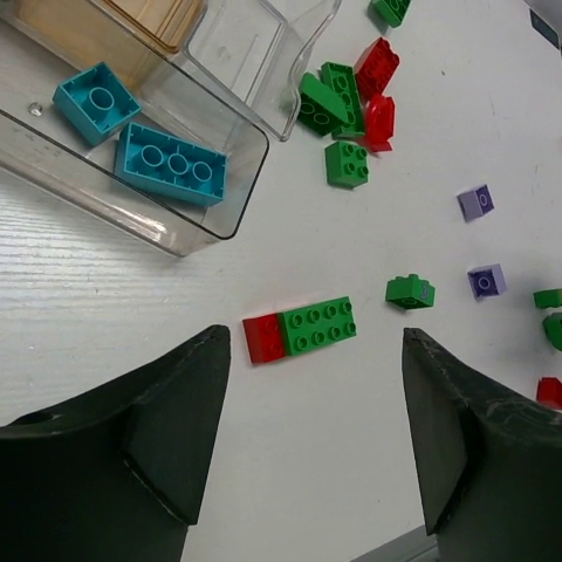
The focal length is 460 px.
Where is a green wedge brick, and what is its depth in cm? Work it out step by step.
Pixel: (322, 114)
Opposite edges: (304, 125), (332, 91)
Span in the image = sqrt((332 - 304)^2 + (125 - 91)^2) = 44 px
Physical span ≈ 3.6 cm
Depth = focal length * physical span / span in the image = 460 * 3.6 / 44 = 37.6 cm
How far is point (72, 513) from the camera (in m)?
0.062
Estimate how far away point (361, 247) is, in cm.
41.3
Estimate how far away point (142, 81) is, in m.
0.273
